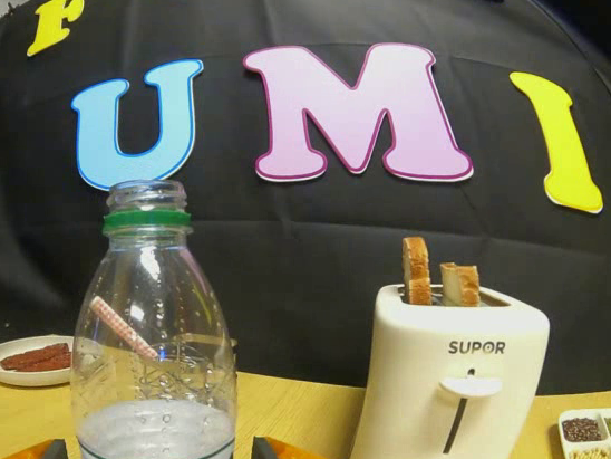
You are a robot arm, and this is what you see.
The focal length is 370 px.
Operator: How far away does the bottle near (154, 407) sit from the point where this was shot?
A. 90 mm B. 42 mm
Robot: A
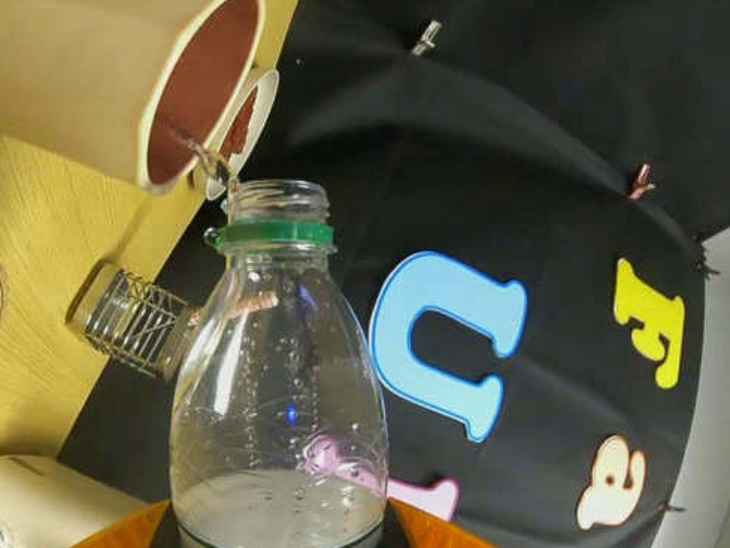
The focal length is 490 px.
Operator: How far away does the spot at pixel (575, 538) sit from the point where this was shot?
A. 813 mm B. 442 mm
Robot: A
